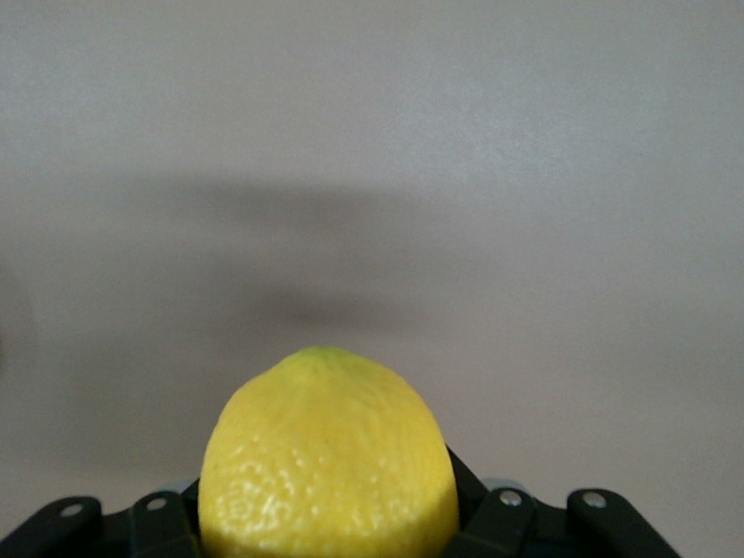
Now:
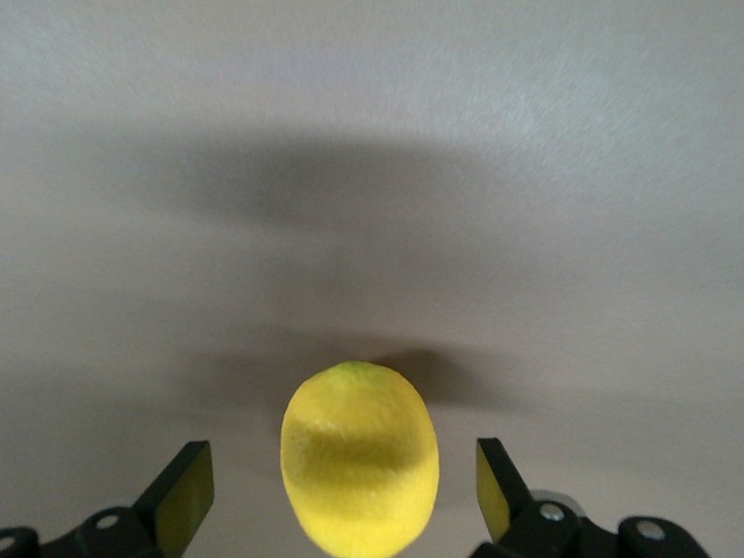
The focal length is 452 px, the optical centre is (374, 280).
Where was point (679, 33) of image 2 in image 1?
[527, 141]
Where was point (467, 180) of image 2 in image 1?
[440, 207]
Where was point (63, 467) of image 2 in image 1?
[227, 372]
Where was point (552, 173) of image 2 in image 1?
[479, 202]
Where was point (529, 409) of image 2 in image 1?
[478, 319]
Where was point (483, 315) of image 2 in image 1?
[451, 271]
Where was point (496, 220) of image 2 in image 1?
[455, 225]
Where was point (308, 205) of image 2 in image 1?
[365, 222]
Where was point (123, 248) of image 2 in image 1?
[270, 247]
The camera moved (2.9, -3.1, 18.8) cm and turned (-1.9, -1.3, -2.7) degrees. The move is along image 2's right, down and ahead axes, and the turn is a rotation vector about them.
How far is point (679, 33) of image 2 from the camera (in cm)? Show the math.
Same point in image 1: (527, 141)
Lens distortion: small
Without the rotation = (527, 141) rotated by (1.9, 1.3, 2.7) degrees = (547, 131)
Disparity in x = 547 − 679 = -132 px
Pixels from centre = 547 − 374 = 173 px
Depth = (focal length × move right − pixels from centre × move ahead) / disparity = (452 × 2.9 − 173 × 18.8) / (-132) = (1310.8 − 3252.4) / (-132) = -1941.6 / (-132) = 14.7 cm
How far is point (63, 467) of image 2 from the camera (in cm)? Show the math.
Same point in image 1: (227, 372)
Lens distortion: small
Without the rotation = (227, 372) rotated by (1.9, 1.3, 2.7) degrees = (235, 349)
Disparity in x = 235 − 63 = 172 px
Pixels from centre = 235 − 374 = -139 px
Depth = (focal length × move right − pixels from centre × move ahead) / disparity = (452 × 2.9 − (-139) × 18.8) / 172 = (1310.8 − (-2613.2)) / 172 = 3924 / 172 = 22.8 cm
